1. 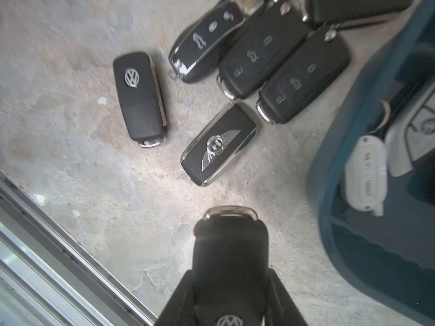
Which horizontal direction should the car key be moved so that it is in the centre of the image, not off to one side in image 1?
right
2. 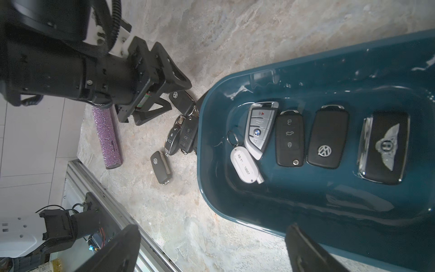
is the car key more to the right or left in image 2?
right
